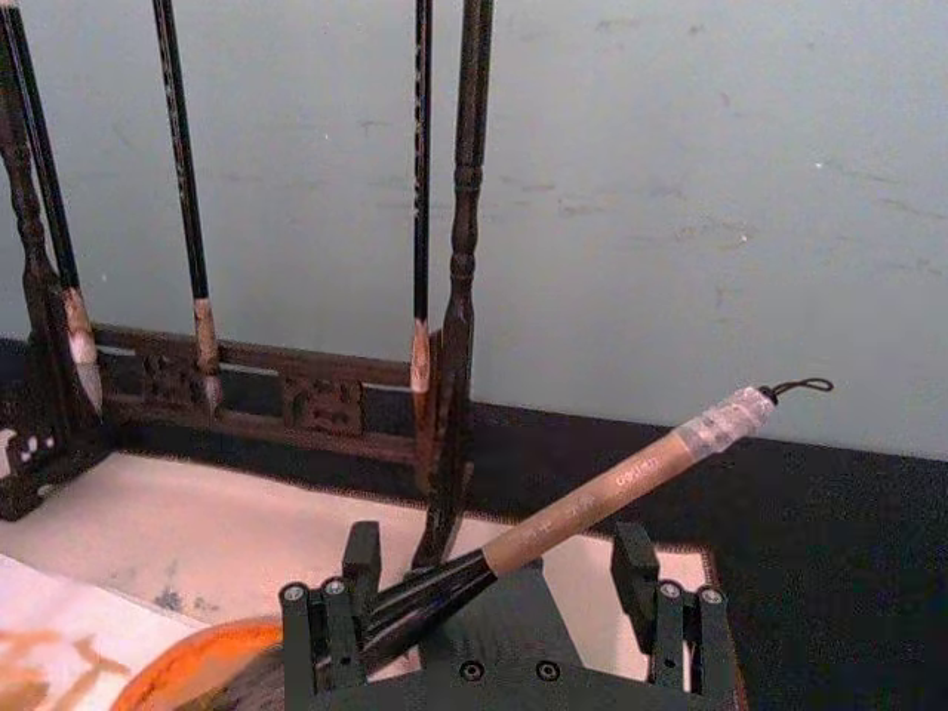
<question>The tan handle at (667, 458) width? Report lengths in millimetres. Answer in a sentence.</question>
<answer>Measured across, the tan handle at (667, 458) comes to 14 mm.</answer>
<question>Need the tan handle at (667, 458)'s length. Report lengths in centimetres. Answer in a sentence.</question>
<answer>The span of the tan handle at (667, 458) along its longest direction is 8.2 cm.</answer>
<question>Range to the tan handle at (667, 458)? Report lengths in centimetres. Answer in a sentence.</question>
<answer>Measured from the camera, the tan handle at (667, 458) is 20.3 cm away.</answer>
